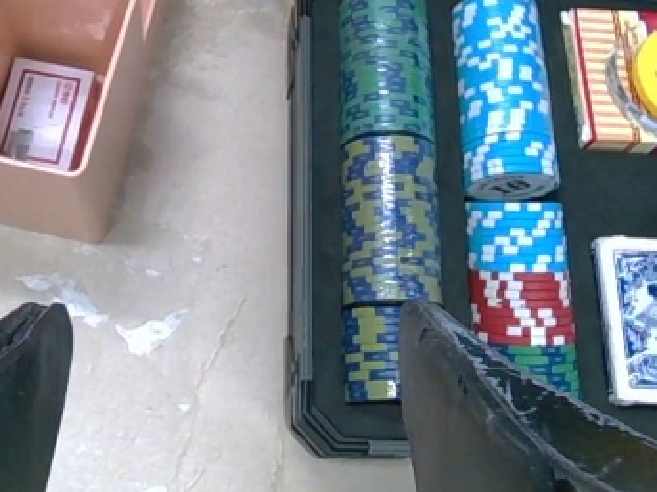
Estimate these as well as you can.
Input: which one is more distant the spot at column 567, row 167 or the spot at column 113, row 102
Output: spot at column 567, row 167
Input: depth check: the spot at column 54, row 383 beyond the spot at column 368, row 2? (yes/no)
Output: no
Input: Need depth of the spot at column 259, row 387 from the camera. In centimeters, please. Number only.
Output: 35.9
Input: Using depth, how far is the spot at column 368, row 2 from the spot at column 464, row 424? In centimeters, please. Number only.
Output: 27.2
Input: Find the distance between the spot at column 54, row 383 and the spot at column 259, row 387. In centimeters, please. Number only.
Output: 22.6
Input: distance from camera to the spot at column 464, row 424? In centimeters, please. Number only.
Output: 10.3
Input: Give me the depth of the spot at column 489, row 483. In centimeters, please. Number only.
Output: 9.2
Input: Please give distance of the spot at column 113, row 102 from the spot at column 567, row 167. In centimeters, please. Number only.
Output: 18.9
